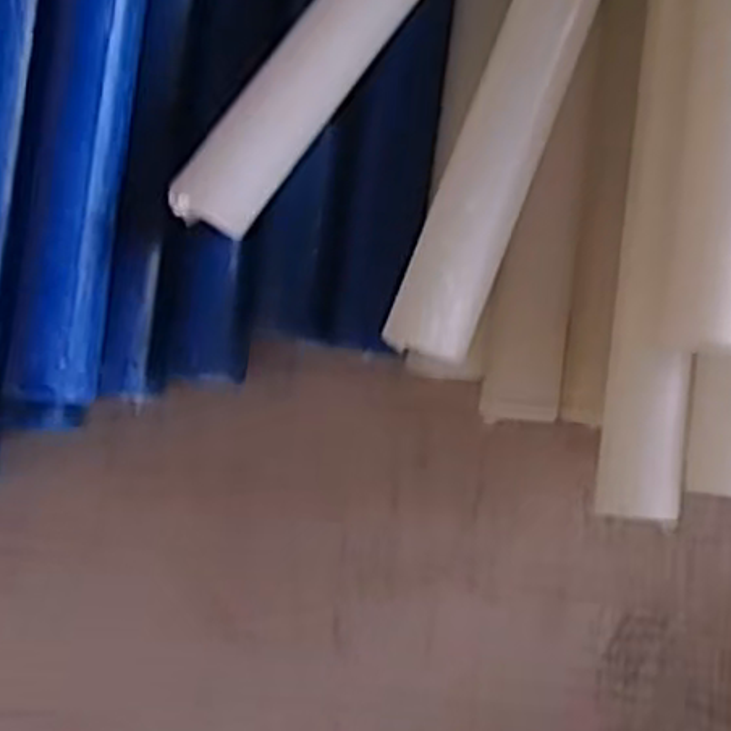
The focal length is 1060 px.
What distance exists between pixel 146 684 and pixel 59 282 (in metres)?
0.119

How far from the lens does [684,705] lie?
0.308 meters

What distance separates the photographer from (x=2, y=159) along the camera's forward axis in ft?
0.977

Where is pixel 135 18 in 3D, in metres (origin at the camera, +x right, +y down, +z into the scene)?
(-0.065, -0.098, 0.300)

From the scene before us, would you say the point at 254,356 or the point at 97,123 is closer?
the point at 97,123

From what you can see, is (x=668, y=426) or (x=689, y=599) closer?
(x=668, y=426)

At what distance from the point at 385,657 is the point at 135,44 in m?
0.188

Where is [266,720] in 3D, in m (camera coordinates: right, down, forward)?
(-0.026, 0.099, 0.329)

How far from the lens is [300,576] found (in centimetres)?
32.0

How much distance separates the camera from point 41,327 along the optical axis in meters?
0.295

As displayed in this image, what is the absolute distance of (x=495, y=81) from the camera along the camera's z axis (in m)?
0.275

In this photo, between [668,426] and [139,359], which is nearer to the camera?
[668,426]

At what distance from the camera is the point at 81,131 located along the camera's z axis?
0.290 meters

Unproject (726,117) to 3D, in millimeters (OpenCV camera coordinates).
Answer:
(91, -62, 253)

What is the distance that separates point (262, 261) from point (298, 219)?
0.015 meters

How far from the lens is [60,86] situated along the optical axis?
0.969ft

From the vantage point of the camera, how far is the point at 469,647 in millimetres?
315

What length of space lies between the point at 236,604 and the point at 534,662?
3.40 inches

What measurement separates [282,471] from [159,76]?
120 millimetres

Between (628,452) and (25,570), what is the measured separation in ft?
0.581

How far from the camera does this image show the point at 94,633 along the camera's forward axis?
33.2 cm
